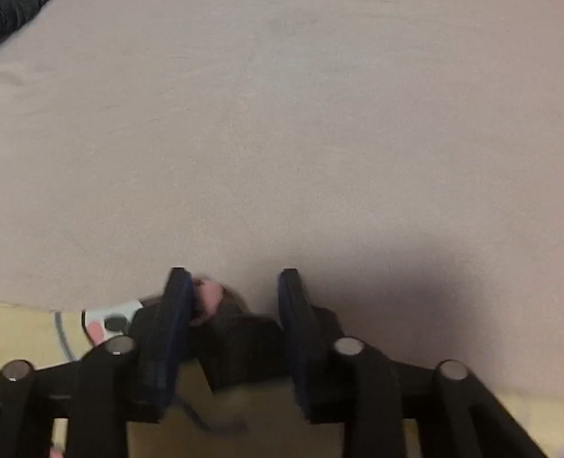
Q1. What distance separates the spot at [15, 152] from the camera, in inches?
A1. Approx. 7.3 inches.

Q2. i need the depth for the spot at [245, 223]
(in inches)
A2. Approx. 5.5 inches.

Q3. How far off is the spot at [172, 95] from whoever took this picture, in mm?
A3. Approx. 176 millimeters.

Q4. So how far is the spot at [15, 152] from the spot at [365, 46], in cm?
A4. Approx. 23.6 centimeters.

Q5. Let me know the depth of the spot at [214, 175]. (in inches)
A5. Approx. 5.9 inches.

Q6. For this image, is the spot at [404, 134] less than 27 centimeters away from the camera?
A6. Yes.

